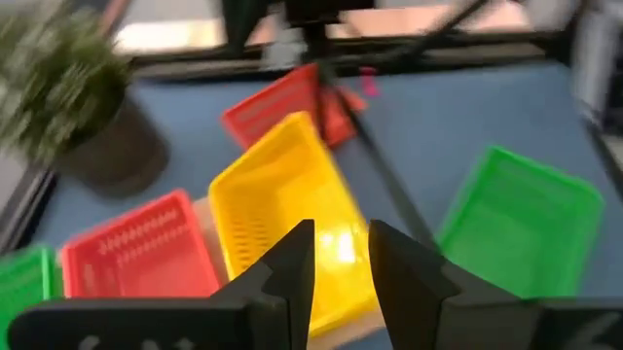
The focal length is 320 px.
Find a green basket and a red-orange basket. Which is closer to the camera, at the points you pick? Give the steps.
Green basket: pixel (522, 223), depth ≈ 35.4 cm
Red-orange basket: pixel (139, 258), depth ≈ 31.6 cm
Comparison: 31.6 < 35.4
Answer: red-orange basket
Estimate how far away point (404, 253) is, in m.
0.078
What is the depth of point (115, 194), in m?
0.406
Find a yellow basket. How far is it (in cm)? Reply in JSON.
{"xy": [279, 188], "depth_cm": 32.3}
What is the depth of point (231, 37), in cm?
18.9
